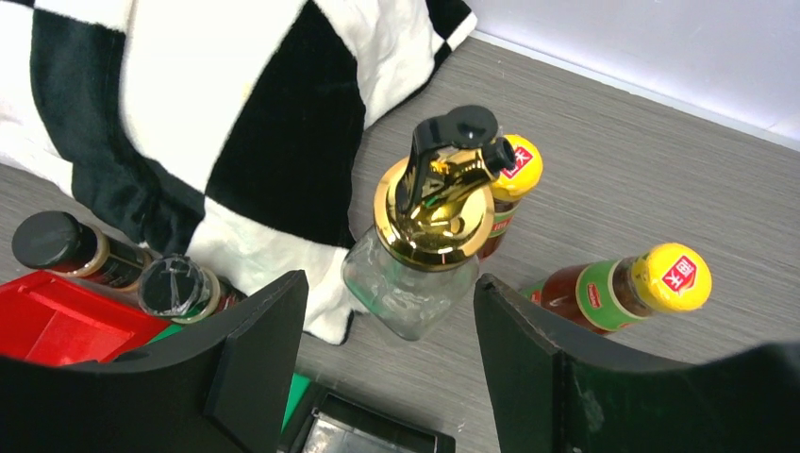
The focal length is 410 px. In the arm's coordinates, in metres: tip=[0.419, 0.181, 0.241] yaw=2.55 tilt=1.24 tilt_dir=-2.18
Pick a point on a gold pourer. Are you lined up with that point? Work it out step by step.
Gold pourer: pixel (434, 205)
Spot straight below the gripper: (386, 280)
Gap right in the picture ≈ 0.010 m
Gap up in the picture ≈ 0.007 m
Picture right, in the arm's axes = (cos(yaw), sin(yaw)) = (cos(2.55), sin(2.55)) = (-0.830, 0.558)
Picture up, in the arm's axes = (-sin(yaw), cos(yaw)) = (-0.558, -0.830)
Move = gap right × picture right + gap up × picture up = 0.010 × (-0.830, 0.558) + 0.007 × (-0.558, -0.830) = (-0.012, 0.000) m
Target = tip + move = (0.419, 0.181) + (-0.012, 0.000) = (0.407, 0.181) m
Distance to move = √((-0.012)² + 0.000²) = 0.012 m
Lined up (within 0.02 m)? 0.012 < 0.02, so yes
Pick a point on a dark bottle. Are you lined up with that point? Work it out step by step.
Dark bottle: pixel (62, 245)
Spot straight below the gripper: (386, 280)
Gap right in the picture ≈ -0.207 m
Gap up in the picture ≈ 0.049 m
Picture right, in the arm's axes = (cos(yaw), sin(yaw)) = (cos(2.55), sin(2.55)) = (-0.830, 0.558)
Picture up, in the arm's axes = (-sin(yaw), cos(yaw)) = (-0.558, -0.830)
Move = gap right × picture right + gap up × picture up = -0.207 × (-0.830, 0.558) + 0.049 × (-0.558, -0.830) = (0.144, -0.156) m
Target = tip + move = (0.419, 0.181) + (0.144, -0.156) = (0.563, 0.025) m
Distance to move = √(0.144² + (-0.156)²) = 0.212 m
Lined up (within 0.02 m)? 0.212 ≥ 0.02, so no
